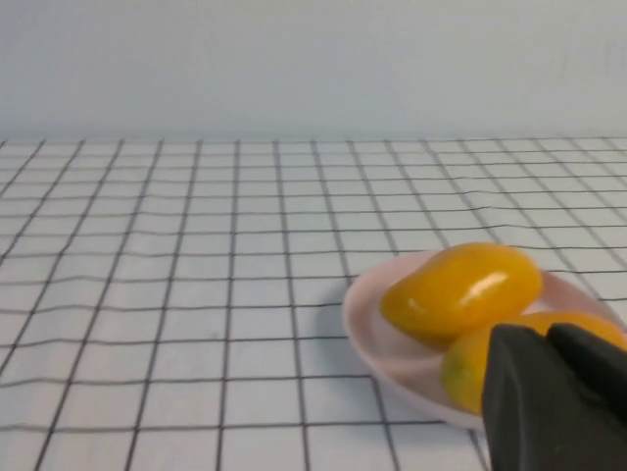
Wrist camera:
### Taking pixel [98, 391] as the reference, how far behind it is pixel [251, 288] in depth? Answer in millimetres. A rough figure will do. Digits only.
97

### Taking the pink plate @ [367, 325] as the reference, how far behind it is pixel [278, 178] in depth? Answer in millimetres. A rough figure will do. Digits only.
233

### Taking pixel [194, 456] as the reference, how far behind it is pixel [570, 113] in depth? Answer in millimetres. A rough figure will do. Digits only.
441

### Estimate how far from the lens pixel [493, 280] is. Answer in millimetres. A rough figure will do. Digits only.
387

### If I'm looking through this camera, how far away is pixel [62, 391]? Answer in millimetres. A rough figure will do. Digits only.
372

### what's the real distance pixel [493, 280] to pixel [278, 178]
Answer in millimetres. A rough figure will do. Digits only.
324

